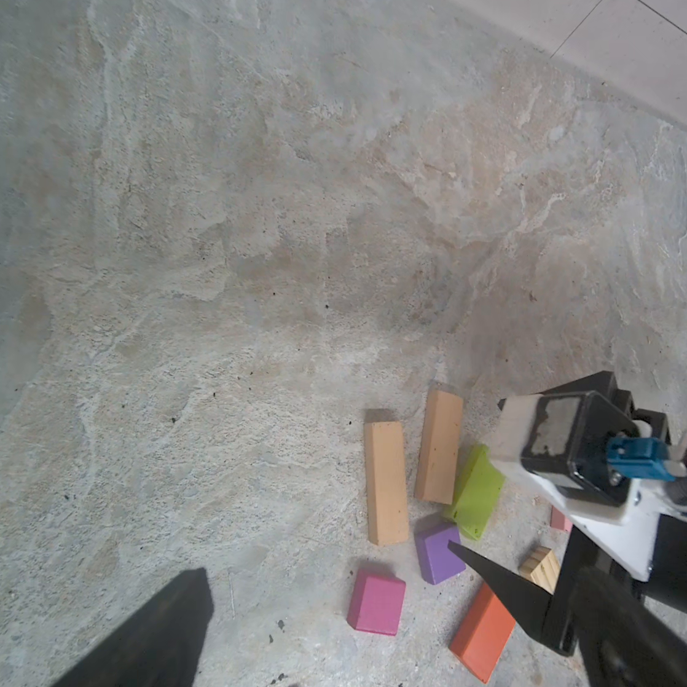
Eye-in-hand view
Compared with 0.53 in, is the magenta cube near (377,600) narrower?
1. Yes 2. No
2
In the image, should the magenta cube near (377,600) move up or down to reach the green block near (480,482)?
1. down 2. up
2
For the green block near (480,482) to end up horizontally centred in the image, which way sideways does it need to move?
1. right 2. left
2
